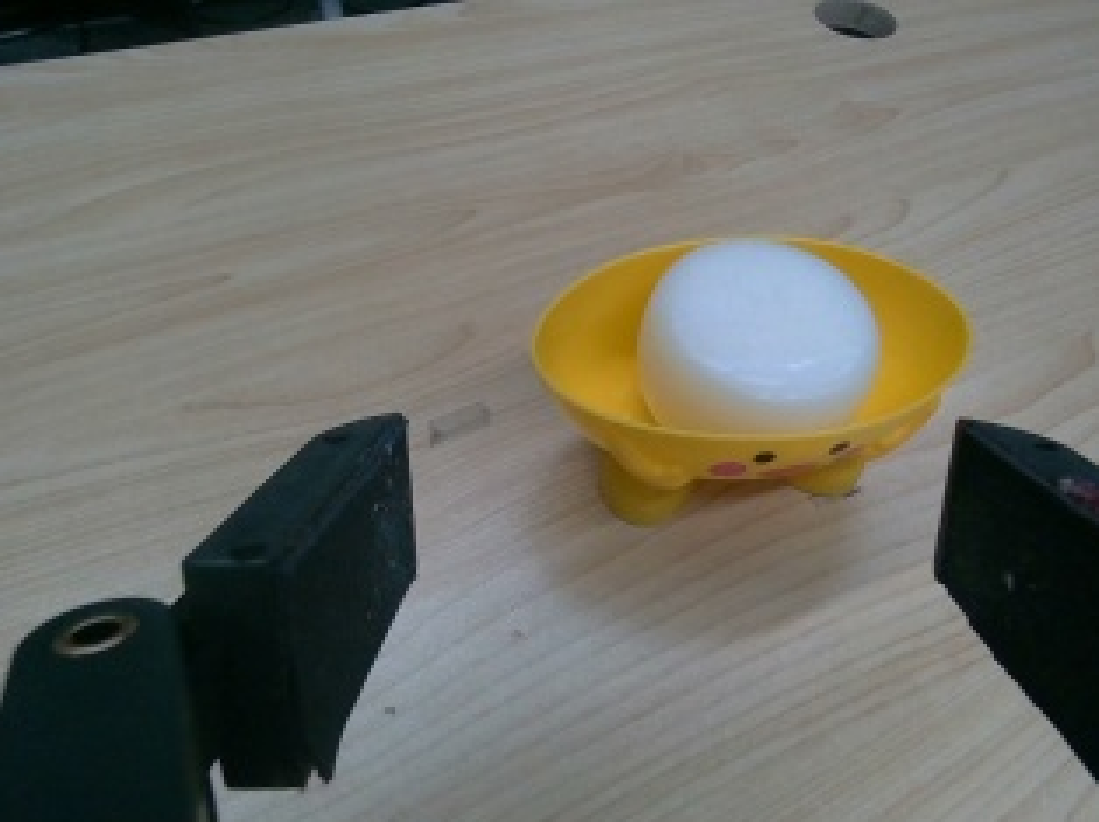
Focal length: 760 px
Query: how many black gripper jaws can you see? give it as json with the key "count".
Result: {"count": 2}
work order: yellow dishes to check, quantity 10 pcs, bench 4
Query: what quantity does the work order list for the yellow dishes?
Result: the work order lists 10 pcs.
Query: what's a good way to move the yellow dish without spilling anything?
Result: grip it gently by its sides and keep it level as you lift it.
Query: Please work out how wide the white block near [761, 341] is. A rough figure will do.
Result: 6 cm
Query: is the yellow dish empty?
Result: no, there's a rounded white object sitting in it.
